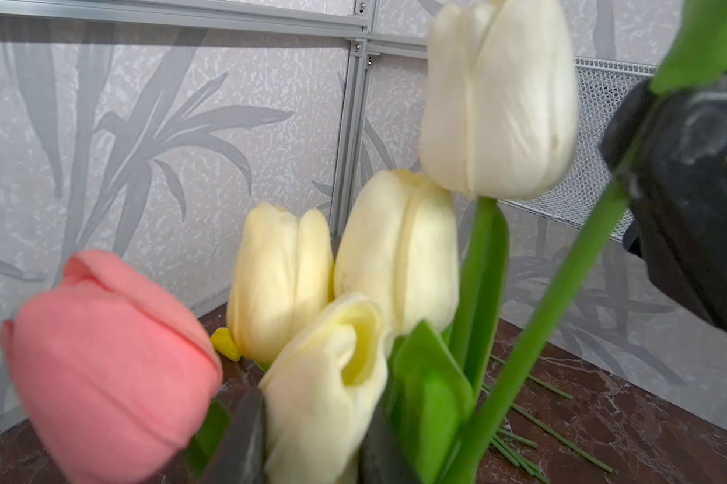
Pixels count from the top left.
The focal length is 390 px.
If the pink tulip seen at <123, 393> tows the cream tulip seen at <501, 87> behind it, which way is the pair heading in the image, left or right?
Answer:
Left
To crop the cream tulip seen at <501, 87> out of the photo while keeping the pink tulip seen at <123, 393>, which edge should you trim from: top or bottom?
Answer:
Top
If this image loads line by line from the bottom up, which of the cream tulip seen at <501, 87> or the pink tulip seen at <123, 393> appears on screen first?
Answer:
The pink tulip
Suppose the cream tulip seen at <501, 87> is pushed on its right side, camera view. Does it slide toward the pink tulip seen at <123, 393>?
Answer:
Yes
